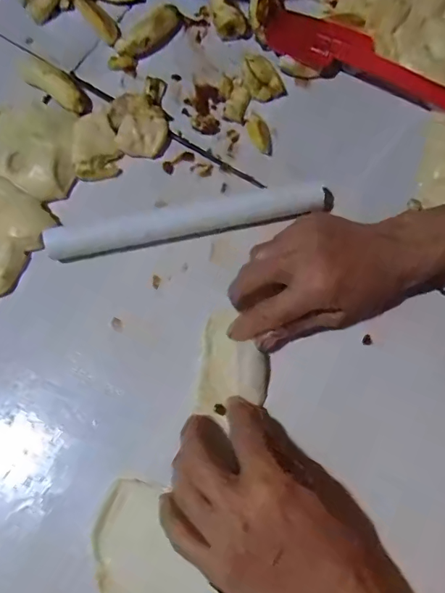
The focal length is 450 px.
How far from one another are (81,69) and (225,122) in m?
0.154

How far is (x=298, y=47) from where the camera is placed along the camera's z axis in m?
0.429

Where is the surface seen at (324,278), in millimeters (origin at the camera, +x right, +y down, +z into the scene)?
(69, -12, 309)

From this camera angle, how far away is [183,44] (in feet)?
1.451

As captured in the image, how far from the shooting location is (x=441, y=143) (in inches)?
15.93

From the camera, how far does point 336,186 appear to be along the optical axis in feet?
2.102

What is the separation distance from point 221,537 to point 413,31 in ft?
1.546

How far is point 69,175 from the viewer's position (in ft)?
1.291

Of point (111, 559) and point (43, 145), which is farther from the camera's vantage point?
point (43, 145)

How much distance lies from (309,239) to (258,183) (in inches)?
4.20

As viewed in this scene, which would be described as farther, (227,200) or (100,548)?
(227,200)

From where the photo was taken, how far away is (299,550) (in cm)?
26.1

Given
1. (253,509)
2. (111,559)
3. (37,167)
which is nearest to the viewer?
(253,509)

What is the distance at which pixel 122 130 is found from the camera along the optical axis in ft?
1.315

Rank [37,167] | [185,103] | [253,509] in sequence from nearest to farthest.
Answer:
[253,509] < [37,167] < [185,103]

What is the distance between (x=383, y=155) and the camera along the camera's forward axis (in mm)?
578

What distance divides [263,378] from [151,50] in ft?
1.048

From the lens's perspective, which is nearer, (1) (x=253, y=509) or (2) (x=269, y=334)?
(1) (x=253, y=509)

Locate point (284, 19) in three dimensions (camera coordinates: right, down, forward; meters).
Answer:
(0.059, -0.265, 0.436)

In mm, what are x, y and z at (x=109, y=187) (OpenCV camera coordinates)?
(-99, -96, 398)

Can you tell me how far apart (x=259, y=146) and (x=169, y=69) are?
0.380 ft

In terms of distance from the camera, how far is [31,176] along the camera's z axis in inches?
14.90

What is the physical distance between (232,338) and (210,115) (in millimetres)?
212
